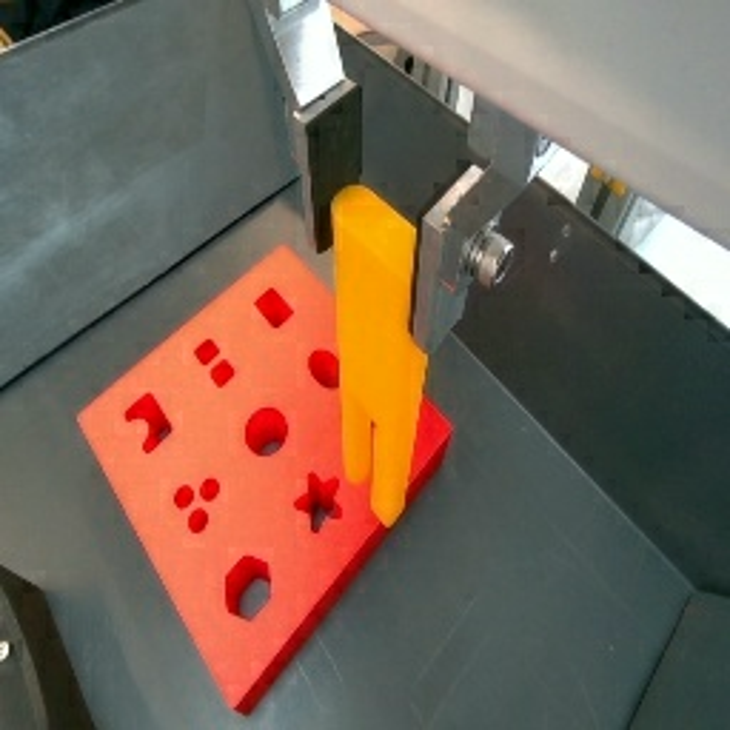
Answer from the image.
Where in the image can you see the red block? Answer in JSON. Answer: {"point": [215, 460]}
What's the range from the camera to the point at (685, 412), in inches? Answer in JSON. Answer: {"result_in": 13.4}
